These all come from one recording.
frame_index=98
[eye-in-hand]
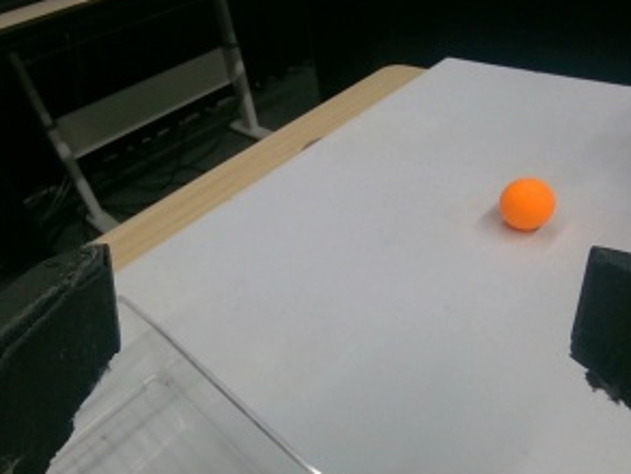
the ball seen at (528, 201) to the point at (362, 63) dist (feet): 3.6
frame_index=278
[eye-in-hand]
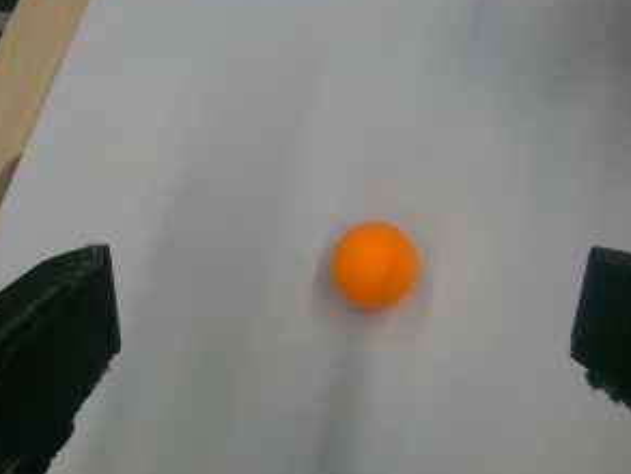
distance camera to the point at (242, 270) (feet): 0.8
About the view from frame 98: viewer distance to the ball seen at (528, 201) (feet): 1.2
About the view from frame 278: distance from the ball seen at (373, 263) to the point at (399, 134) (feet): 0.3
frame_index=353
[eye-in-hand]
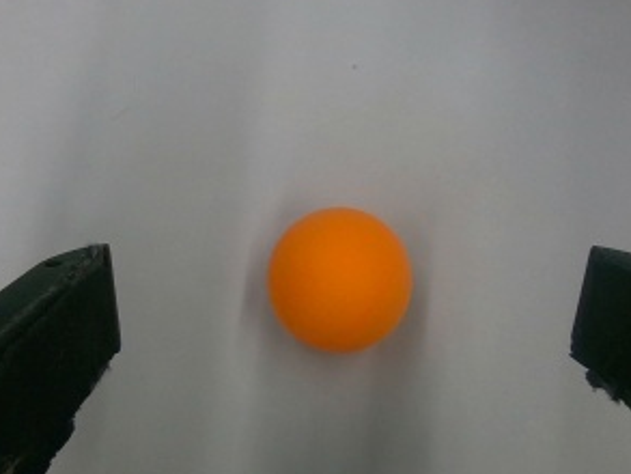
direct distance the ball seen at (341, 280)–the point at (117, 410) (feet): 0.3
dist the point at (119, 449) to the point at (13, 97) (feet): 0.4
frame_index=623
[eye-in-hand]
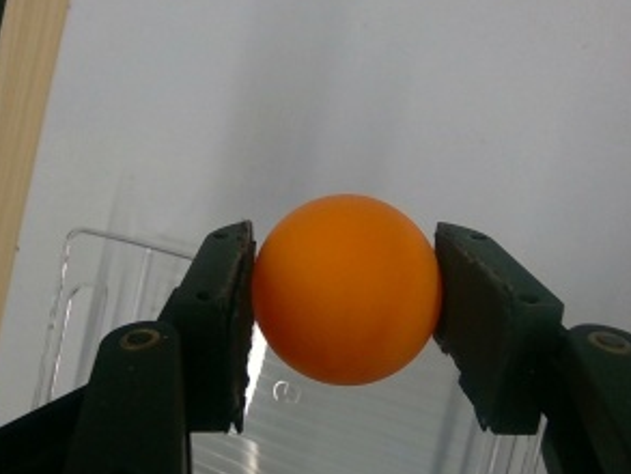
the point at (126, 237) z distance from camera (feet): 1.1
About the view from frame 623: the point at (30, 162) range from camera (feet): 1.3
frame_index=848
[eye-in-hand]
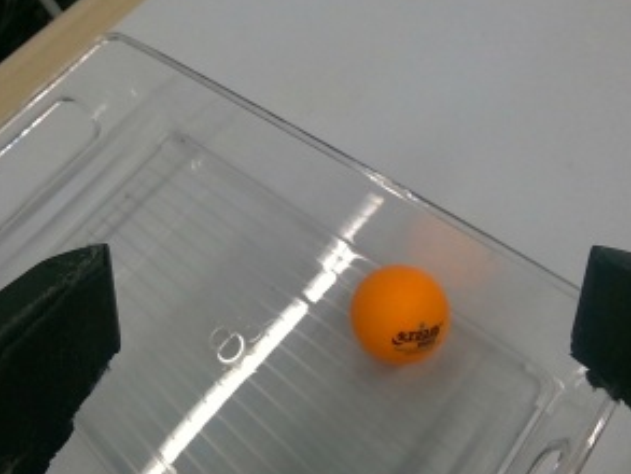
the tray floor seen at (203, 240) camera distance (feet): 0.8
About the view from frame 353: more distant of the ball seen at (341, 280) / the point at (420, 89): point at (420, 89)
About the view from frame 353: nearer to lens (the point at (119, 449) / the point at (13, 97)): point at (119, 449)
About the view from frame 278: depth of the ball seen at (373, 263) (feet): 0.7
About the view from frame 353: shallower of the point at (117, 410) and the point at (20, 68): point at (117, 410)
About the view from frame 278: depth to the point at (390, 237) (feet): 0.7
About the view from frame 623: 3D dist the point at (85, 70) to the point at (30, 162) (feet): 0.3
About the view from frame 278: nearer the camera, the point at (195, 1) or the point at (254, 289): point at (254, 289)
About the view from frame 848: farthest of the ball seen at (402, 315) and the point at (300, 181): point at (300, 181)
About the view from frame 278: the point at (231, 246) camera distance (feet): 0.9
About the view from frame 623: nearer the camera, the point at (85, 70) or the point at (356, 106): point at (356, 106)
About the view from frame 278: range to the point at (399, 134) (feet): 0.9
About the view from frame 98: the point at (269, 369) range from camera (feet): 1.0
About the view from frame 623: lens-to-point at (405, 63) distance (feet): 0.9
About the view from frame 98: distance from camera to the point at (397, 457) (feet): 0.8
